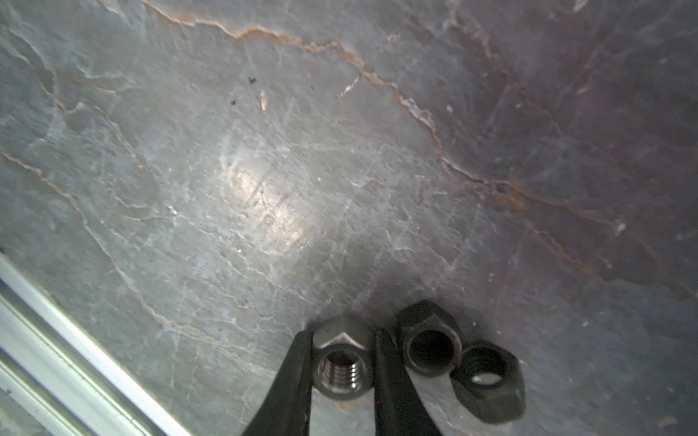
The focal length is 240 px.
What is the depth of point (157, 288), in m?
0.102
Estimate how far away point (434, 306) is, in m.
0.090
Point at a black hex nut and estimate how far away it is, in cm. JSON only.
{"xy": [485, 358], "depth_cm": 8.7}
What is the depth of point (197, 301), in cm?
10.1
